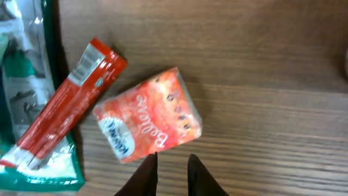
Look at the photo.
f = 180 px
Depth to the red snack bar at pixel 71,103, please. The red snack bar at pixel 71,103 sits about 14.9 cm away.
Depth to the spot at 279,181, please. The spot at 279,181 sits about 15.4 cm away.
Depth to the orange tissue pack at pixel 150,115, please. The orange tissue pack at pixel 150,115 sits about 12.5 cm away.
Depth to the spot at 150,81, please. The spot at 150,81 sits about 12.1 cm away.
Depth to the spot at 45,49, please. The spot at 45,49 sits about 14.8 cm away.
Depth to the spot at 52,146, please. The spot at 52,146 sits about 16.1 cm away.
